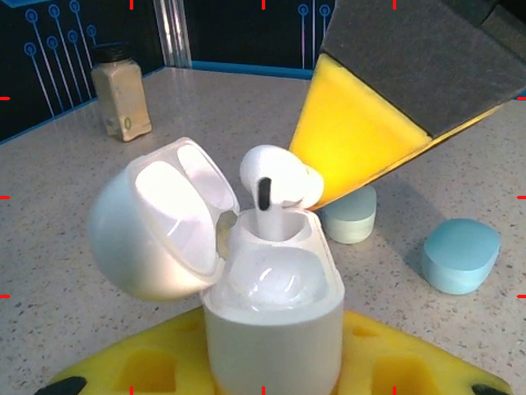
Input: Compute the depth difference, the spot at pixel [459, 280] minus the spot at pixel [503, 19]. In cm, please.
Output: Looks like 15.5 centimetres.
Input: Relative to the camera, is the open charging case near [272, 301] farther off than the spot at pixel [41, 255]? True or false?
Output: false
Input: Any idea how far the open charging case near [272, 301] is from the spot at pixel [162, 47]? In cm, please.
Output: Just about 81.1 centimetres.
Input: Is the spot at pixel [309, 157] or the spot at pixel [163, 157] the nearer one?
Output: I'd say the spot at pixel [163, 157].
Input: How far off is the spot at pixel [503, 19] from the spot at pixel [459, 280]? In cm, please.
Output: The distance is about 19.3 centimetres.
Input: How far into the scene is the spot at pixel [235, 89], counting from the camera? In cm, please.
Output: 63.6 centimetres or so.
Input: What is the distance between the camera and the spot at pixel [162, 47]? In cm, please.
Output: Approximately 79.3 centimetres.
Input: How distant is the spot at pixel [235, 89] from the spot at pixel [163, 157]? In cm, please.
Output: 58.0 centimetres
